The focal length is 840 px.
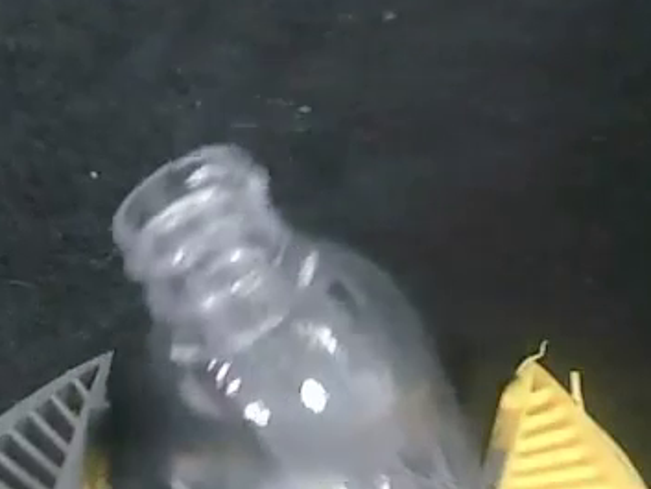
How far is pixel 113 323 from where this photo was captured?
136mm

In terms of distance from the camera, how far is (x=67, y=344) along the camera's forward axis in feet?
0.453

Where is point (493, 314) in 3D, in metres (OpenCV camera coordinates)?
(0.027, 0.011, 0.141)

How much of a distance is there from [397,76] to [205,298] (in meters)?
0.043

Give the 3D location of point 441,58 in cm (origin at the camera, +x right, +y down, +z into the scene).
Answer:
(1.6, -2.6, 11.9)

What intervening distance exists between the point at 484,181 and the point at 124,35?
56mm

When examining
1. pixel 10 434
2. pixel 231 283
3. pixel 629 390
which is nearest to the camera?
pixel 10 434

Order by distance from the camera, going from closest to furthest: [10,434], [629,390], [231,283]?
[10,434] → [231,283] → [629,390]

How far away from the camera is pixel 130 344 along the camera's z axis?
136mm

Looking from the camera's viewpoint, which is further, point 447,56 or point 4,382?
point 4,382

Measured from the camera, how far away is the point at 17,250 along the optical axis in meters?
0.129

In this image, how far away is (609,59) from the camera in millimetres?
122

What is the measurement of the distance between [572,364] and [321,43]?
0.070m

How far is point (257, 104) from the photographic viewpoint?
12.0cm

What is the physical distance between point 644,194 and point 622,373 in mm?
33

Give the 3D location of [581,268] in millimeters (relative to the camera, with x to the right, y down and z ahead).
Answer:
(39, 4, 138)

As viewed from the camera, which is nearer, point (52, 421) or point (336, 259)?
point (52, 421)

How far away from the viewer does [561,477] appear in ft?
0.351

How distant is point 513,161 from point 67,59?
6.6cm

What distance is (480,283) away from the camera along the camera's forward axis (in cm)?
13.8

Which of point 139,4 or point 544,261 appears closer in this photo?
point 139,4

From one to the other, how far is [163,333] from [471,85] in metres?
0.059

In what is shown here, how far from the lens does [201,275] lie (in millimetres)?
126
